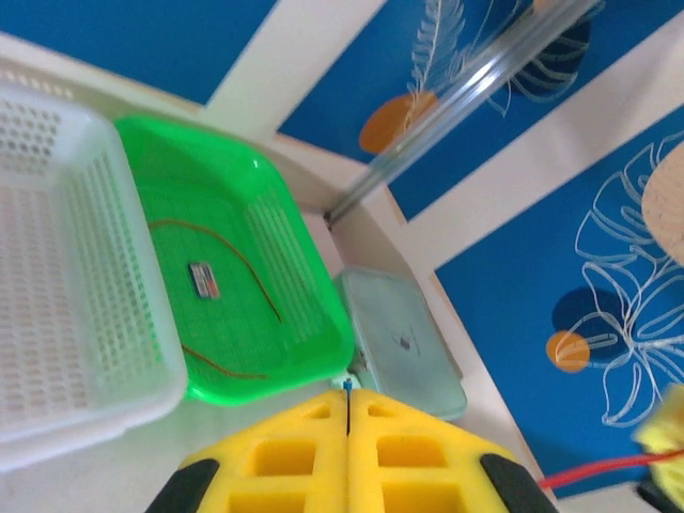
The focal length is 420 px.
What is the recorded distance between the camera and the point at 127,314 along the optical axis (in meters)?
0.40

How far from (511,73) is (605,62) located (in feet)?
0.46

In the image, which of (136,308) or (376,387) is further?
(376,387)

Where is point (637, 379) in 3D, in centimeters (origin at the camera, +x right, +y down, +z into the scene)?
(41.8, 17.6, 59.0)

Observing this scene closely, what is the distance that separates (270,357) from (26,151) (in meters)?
0.37

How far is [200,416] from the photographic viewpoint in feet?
1.52

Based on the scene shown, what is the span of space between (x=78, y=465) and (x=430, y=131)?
0.72 m

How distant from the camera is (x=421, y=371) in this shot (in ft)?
2.14

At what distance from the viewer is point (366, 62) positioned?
2.036ft

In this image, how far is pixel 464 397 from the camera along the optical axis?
696mm

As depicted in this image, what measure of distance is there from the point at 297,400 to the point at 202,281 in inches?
8.07

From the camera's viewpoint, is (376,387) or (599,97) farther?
(599,97)

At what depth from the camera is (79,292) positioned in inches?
17.18

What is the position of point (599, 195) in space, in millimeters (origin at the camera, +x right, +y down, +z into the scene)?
(390, -93, 635)

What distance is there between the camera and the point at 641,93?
0.61m

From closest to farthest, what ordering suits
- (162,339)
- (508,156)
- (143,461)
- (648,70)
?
(162,339) < (143,461) < (648,70) < (508,156)

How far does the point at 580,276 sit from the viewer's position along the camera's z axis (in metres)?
0.64

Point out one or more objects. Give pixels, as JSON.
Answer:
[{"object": "brown-orange cable", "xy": [257, 280]}]
